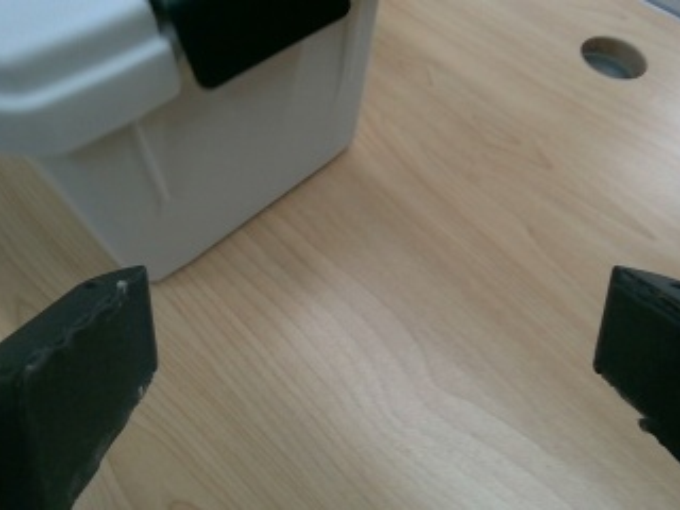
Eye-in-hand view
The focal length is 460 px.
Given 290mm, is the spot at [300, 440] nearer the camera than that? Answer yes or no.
yes
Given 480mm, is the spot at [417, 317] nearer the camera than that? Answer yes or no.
yes
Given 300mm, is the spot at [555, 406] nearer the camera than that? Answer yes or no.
yes
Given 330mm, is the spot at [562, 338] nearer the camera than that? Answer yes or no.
yes
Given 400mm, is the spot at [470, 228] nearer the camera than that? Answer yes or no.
yes
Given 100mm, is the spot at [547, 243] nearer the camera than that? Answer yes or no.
no
